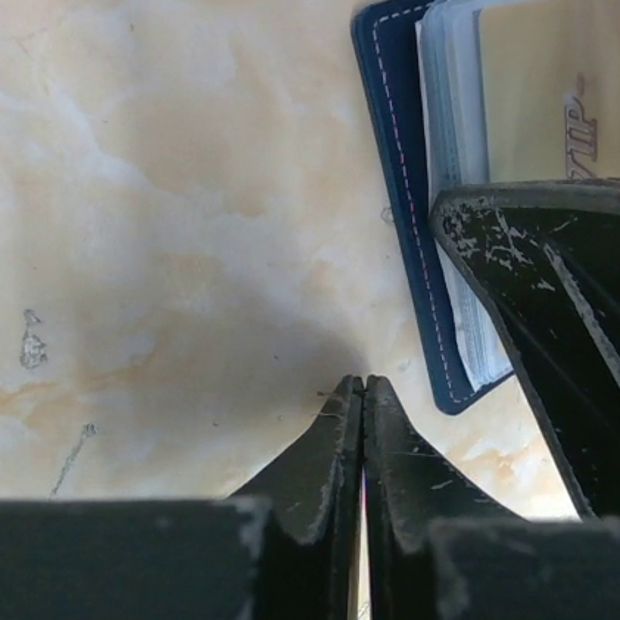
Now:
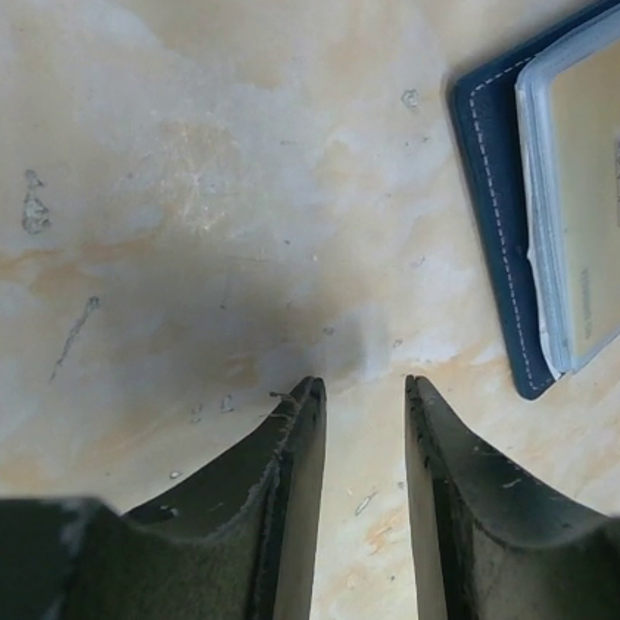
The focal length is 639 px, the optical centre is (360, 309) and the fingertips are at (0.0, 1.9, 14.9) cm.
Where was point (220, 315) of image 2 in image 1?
[212, 433]
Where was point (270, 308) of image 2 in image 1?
[261, 422]
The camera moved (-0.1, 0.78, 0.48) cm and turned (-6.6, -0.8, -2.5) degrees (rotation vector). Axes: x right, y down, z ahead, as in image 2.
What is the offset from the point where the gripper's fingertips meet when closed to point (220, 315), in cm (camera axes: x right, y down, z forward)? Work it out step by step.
In image 1: (212, 433)
Lens distortion: small
Without the rotation = (212, 433) rotated by (6.6, 0.8, 2.5) degrees = (220, 351)
Parallax in y = 351 - 315 = 36 px
Pixels from centre = 351 - 309 = 42 px
Depth = (focal length * move down - pixels from centre * move ahead) / parallax = (639 * 0.78 - 42 * 0.48) / 36 = (498.42 - 20.16) / 36 = 478.26 / 36 = 13.3 cm
Right of the camera = (x - centre x) * depth / focal length = (220 - 360) * 13.3 / 639 = -2.9 cm
Down from the camera = (y - centre y) * depth / focal length = (315 - 309) * 13.3 / 639 = 0.1 cm
From the fingertips = (right, down, depth) - fingertips = (-2.9, 0.1, 13.3) - (0.0, 1.9, 14.9) = (-2.9, -1.8, -1.6) cm
Between the fingers? no
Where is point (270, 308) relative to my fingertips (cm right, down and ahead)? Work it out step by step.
In image 1: (261, 422)
Lens distortion: small
Without the rotation = (261, 422) rotated by (6.6, 0.8, 2.5) degrees = (268, 343)
Parallax in y = 343 - 308 = 35 px
Pixels from centre = 343 - 309 = 34 px
Depth = (focal length * move down - pixels from centre * move ahead) / parallax = (639 * 0.78 - 34 * 0.48) / 35 = (498.42 - 16.32) / 35 = 482.1 / 35 = 13.8 cm
Right of the camera = (x - centre x) * depth / focal length = (270 - 360) * 13.8 / 639 = -1.9 cm
Down from the camera = (y - centre y) * depth / focal length = (308 - 309) * 13.8 / 639 = 0.0 cm
From the fingertips = (right, down, depth) - fingertips = (-1.9, 0.0, 13.8) - (0.0, 1.9, 14.9) = (-1.9, -1.9, -1.1) cm
Between the fingers? no
